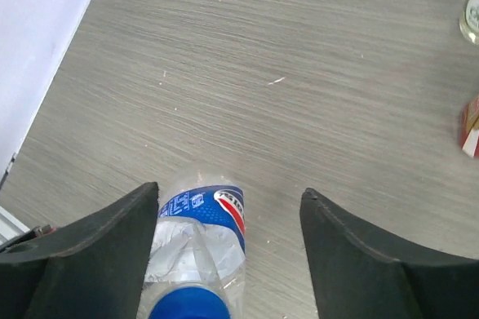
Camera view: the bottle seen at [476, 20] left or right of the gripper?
Right

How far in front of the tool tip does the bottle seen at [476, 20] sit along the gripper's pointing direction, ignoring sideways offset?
23.3 cm

